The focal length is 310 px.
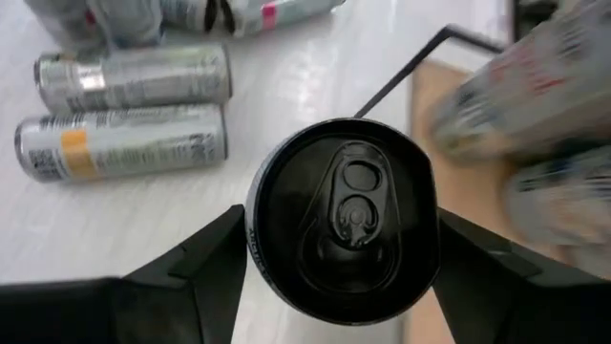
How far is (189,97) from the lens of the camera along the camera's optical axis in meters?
0.288

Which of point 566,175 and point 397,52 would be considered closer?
point 566,175

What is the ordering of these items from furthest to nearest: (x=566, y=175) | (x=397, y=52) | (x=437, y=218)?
(x=397, y=52)
(x=566, y=175)
(x=437, y=218)

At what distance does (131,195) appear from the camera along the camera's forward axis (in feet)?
0.964

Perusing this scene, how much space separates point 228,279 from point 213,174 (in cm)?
25.1

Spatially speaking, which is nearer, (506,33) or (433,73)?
(433,73)

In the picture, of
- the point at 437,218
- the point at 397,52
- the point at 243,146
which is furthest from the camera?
the point at 397,52

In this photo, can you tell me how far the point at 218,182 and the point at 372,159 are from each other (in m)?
0.252

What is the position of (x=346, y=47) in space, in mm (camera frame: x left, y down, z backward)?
(-56, -165, -409)

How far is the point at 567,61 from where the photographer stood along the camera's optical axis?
0.438 feet

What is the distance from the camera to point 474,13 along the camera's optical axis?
49.9 centimetres

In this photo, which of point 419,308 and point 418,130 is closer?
point 419,308

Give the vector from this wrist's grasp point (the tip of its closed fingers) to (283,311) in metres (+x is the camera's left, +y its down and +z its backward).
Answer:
(0.031, 0.119, -0.196)

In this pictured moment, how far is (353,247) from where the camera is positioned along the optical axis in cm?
8.6

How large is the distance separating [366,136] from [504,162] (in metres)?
0.192

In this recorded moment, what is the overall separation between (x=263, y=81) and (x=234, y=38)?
0.063 meters

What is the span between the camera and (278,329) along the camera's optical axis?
0.981ft

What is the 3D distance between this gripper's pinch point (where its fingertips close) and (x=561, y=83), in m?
0.124

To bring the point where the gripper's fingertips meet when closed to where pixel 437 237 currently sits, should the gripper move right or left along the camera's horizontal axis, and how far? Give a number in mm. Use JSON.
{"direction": "right", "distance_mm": 28}

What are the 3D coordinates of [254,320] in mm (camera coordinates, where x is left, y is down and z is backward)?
(47, 142, -295)

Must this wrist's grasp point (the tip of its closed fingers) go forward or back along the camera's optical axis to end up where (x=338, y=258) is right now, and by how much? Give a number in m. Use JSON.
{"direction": "back", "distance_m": 0.022}

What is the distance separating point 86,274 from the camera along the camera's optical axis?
0.879ft

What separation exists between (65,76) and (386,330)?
384 mm

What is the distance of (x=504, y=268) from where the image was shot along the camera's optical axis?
0.063 metres

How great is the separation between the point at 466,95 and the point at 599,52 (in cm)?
6.9

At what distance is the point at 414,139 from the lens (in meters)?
0.224

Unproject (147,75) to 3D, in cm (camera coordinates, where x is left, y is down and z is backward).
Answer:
(13.8, -8.5, -27.1)
